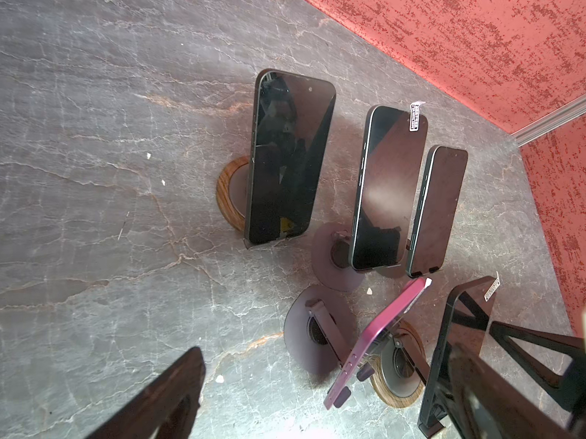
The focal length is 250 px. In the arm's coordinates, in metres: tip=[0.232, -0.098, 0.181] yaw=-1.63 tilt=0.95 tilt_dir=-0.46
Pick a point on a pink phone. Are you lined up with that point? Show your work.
Pink phone: at (399, 307)
Going straight down, the gripper lands at: (235, 340)
Gap right in the picture ≈ 0.073 m
Gap up in the picture ≈ 0.022 m
Picture right, in the arm's axes = (cos(yaw), sin(yaw)) = (cos(-1.63), sin(-1.63)) = (-0.059, -0.998)
Picture up, in the arm's axes = (-sin(yaw), cos(yaw)) = (0.998, -0.059)
Move = gap right * picture right + gap up * picture up = 0.073 * (-0.059, -0.998) + 0.022 * (0.998, -0.059) = (0.018, -0.074) m
Goal = tip + move = (0.232, -0.098) + (0.018, -0.074) = (0.250, -0.172) m
Length of the move = sqrt(0.018^2 + (-0.074)^2) = 0.076 m
Lined up (within 0.02 m)? 0.076 >= 0.02, so no
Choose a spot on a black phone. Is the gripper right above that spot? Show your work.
Black phone: at (294, 99)
Going straight down, the gripper lands at: (235, 340)
Gap right in the picture ≈ 0.000 m
Gap up in the picture ≈ 0.167 m
Picture right, in the arm's axes = (cos(yaw), sin(yaw)) = (cos(-1.63), sin(-1.63)) = (-0.059, -0.998)
Picture up, in the arm's axes = (-sin(yaw), cos(yaw)) = (0.998, -0.059)
Move = gap right * picture right + gap up * picture up = 0.000 * (-0.059, -0.998) + 0.167 * (0.998, -0.059) = (0.167, -0.010) m
Goal = tip + move = (0.232, -0.098) + (0.167, -0.010) = (0.399, -0.108) m
Length of the move = sqrt(0.167^2 + (-0.010)^2) = 0.167 m
Lined up (within 0.02 m)? 0.167 >= 0.02, so no
